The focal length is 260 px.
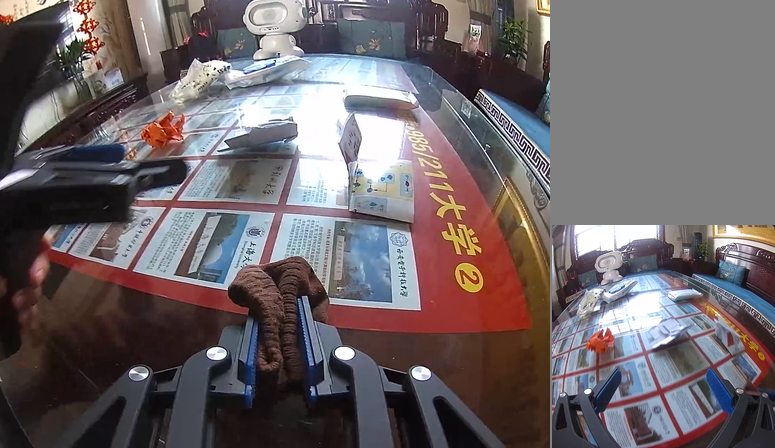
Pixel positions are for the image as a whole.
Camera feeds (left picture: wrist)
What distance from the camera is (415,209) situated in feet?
0.611

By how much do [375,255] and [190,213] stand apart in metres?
0.153

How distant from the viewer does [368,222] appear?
7.12 inches

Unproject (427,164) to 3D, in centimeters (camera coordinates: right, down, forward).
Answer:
(16.3, -6.6, 23.2)

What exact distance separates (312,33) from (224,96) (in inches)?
49.35

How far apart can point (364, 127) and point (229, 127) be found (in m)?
0.187

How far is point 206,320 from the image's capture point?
0.139 metres

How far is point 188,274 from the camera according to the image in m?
0.165

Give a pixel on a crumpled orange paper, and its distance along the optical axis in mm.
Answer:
[163, 129], 307 mm

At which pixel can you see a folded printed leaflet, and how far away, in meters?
(376, 187), 0.196 meters

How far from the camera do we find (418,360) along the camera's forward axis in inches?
4.10

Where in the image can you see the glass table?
(484, 337)

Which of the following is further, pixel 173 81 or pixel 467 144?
pixel 173 81

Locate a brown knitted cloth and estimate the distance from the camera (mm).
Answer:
[277, 292], 113 mm

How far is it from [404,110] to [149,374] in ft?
1.487

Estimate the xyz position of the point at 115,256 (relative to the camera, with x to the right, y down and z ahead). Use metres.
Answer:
(-0.137, 0.026, 0.186)

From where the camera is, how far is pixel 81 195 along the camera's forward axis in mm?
87

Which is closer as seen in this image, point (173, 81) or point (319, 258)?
point (319, 258)

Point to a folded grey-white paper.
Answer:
(265, 131)

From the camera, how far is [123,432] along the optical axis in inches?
1.42

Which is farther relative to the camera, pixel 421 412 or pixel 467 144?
pixel 467 144

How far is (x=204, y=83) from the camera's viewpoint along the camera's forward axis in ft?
1.592
